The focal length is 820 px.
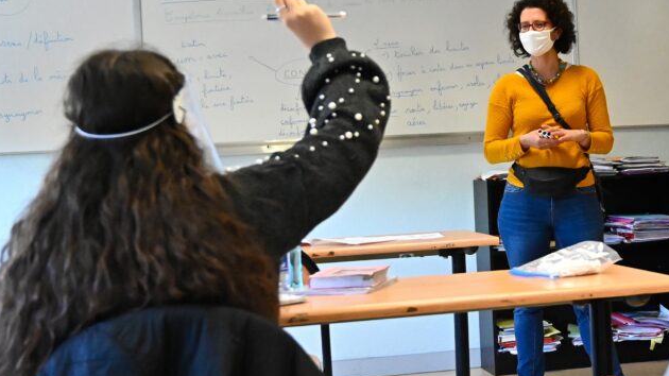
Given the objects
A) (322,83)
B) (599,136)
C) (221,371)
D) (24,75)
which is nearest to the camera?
(221,371)

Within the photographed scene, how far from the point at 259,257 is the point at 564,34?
2.34 metres

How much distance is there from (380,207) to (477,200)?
0.47m

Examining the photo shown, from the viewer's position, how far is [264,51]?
151 inches

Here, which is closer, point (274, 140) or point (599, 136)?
point (599, 136)

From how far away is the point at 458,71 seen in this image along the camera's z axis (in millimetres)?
3967

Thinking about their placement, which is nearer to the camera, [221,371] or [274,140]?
[221,371]

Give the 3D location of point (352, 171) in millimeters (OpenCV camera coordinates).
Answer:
(24, -22, 1107)

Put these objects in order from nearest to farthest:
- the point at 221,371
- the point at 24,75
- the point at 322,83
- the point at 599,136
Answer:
the point at 221,371 → the point at 322,83 → the point at 599,136 → the point at 24,75

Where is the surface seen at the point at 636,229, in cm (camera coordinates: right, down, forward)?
(143, 20, 389)

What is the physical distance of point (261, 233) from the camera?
1033mm

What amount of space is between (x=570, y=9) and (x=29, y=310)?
3659 mm

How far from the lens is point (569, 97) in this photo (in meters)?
2.93

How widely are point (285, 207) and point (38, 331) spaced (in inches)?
13.0

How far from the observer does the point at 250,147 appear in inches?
151

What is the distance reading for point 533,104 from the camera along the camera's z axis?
2.95 m

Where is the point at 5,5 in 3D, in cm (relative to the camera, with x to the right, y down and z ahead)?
(-149, -82, 368)

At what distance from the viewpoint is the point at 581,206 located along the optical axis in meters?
2.86

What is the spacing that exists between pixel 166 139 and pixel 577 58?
11.4 feet

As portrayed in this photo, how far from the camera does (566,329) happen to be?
13.0ft

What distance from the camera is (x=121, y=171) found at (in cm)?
93

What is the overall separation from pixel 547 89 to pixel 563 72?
9 centimetres

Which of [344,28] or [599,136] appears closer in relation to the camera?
[599,136]
